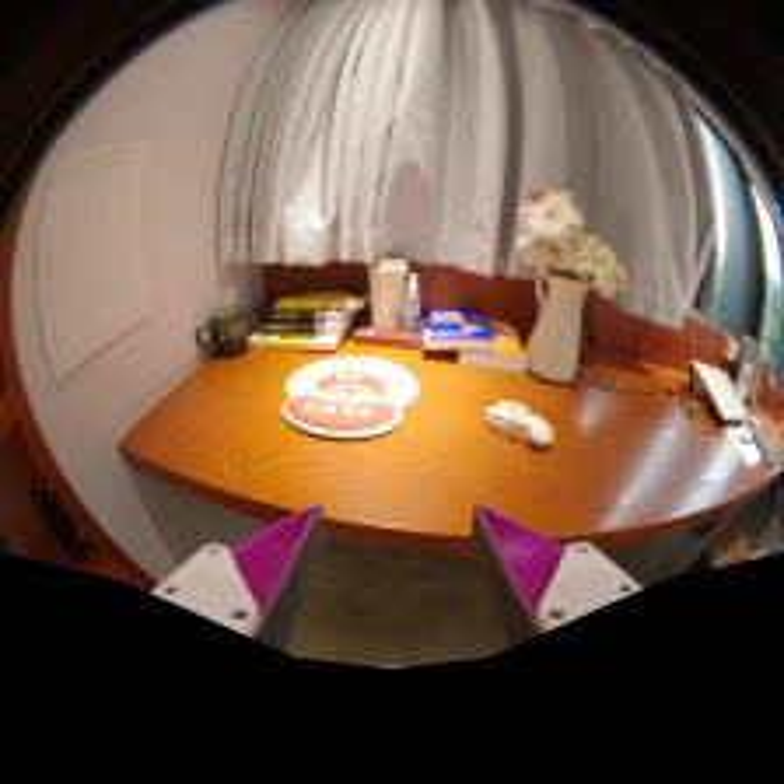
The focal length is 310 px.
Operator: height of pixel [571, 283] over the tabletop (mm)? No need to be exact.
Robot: It's 209 mm up.
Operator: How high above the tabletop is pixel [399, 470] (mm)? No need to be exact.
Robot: Its height is 0 mm.
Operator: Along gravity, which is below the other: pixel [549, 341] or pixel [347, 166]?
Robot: It's pixel [549, 341].
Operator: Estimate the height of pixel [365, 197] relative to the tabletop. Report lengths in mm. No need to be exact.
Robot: Its height is 326 mm.
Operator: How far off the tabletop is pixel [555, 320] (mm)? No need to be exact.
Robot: Its height is 125 mm.
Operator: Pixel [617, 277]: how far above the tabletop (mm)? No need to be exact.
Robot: Its height is 250 mm.
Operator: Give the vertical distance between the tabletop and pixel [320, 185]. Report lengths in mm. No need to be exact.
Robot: Its height is 356 mm.
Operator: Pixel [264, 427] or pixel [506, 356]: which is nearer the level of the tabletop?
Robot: It's pixel [264, 427].
